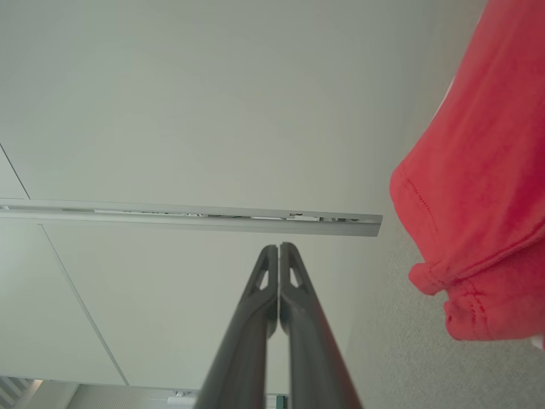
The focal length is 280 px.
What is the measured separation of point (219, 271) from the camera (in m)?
0.888

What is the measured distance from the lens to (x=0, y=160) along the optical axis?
30.70 inches

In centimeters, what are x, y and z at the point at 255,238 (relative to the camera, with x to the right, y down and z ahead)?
(-5.0, 10.1, 82.0)

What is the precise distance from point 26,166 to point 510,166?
1.041 m

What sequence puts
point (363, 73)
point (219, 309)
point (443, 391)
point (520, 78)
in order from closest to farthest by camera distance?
1. point (520, 78)
2. point (443, 391)
3. point (363, 73)
4. point (219, 309)

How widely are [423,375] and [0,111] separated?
1.049 metres

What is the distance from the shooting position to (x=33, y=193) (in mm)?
827

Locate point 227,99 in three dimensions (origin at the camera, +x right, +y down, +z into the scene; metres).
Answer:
(-0.102, -0.240, 0.661)

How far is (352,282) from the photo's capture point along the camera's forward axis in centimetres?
86.9

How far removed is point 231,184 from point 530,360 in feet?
2.225

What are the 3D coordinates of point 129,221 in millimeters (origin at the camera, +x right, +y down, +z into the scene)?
(-423, 51, 827)

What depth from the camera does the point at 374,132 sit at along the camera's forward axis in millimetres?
656

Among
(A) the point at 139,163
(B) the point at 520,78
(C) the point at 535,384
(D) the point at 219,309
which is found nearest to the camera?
(B) the point at 520,78

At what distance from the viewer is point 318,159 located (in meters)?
0.699

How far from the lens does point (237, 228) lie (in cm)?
80.8

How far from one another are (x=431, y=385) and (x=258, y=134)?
23.20 inches

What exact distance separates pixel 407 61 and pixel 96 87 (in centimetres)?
69.6

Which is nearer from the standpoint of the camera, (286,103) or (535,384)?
(535,384)

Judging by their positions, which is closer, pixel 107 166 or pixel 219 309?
pixel 107 166

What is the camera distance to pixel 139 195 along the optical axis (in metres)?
0.795

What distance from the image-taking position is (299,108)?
65.1 centimetres

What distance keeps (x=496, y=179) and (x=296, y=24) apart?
1.895 feet
